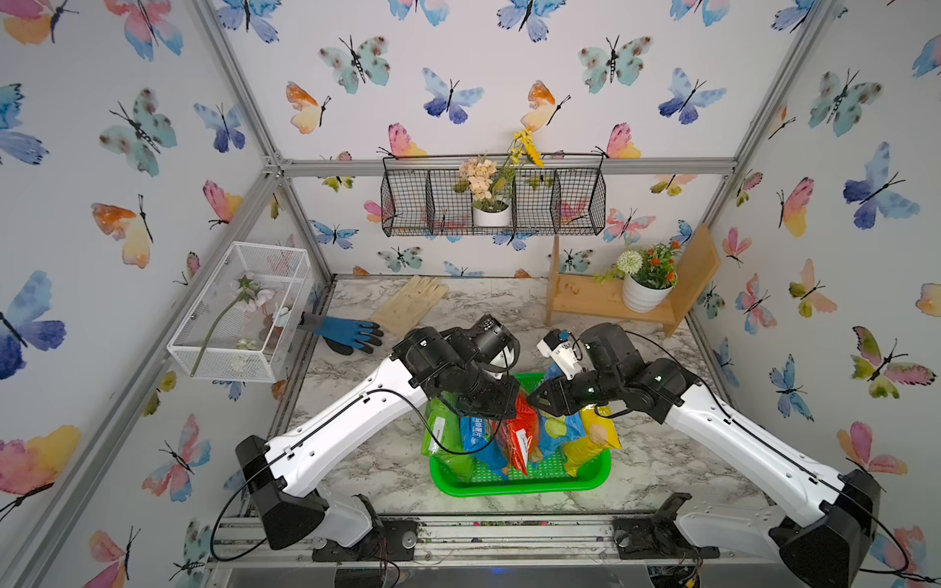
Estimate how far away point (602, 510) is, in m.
0.80
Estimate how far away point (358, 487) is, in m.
0.83
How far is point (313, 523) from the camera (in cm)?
44.5
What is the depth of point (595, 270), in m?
1.18
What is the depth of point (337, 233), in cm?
114.6
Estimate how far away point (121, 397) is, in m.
0.53
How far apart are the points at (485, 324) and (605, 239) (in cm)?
76.9
